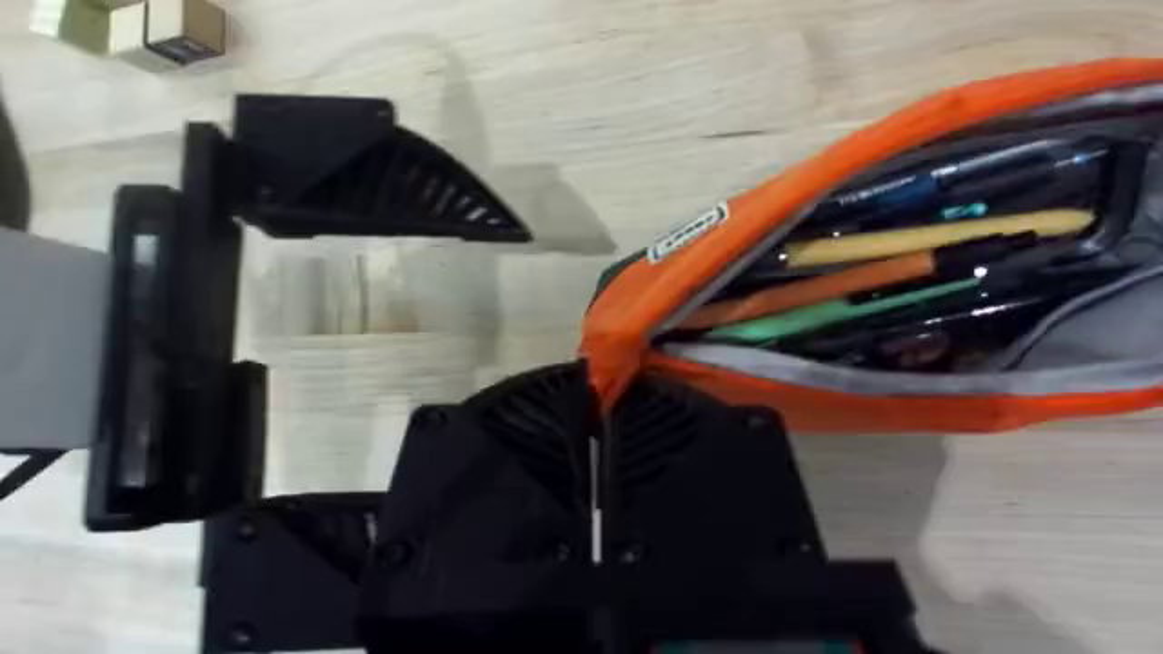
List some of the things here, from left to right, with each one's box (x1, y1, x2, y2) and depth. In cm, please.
green pencil: [709, 278, 979, 343]; 24.2 cm
black pen: [776, 265, 1132, 369]; 23.9 cm
yellow pencil: [781, 209, 1094, 267]; 24.0 cm
black pen: [789, 140, 1108, 240]; 24.2 cm

